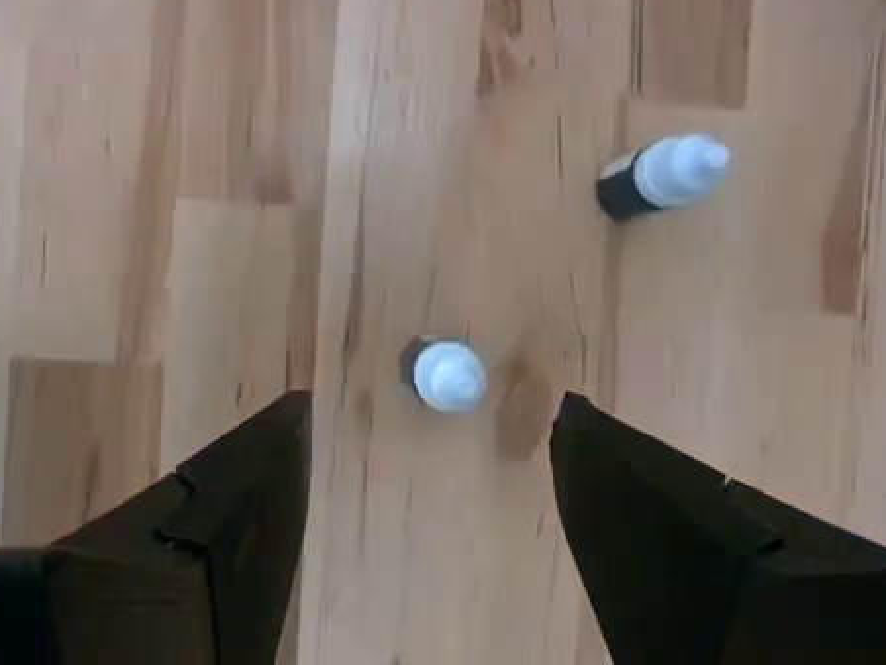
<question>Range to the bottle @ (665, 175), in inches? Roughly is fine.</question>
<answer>7 in.</answer>
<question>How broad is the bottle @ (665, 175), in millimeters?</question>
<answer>17 mm.</answer>
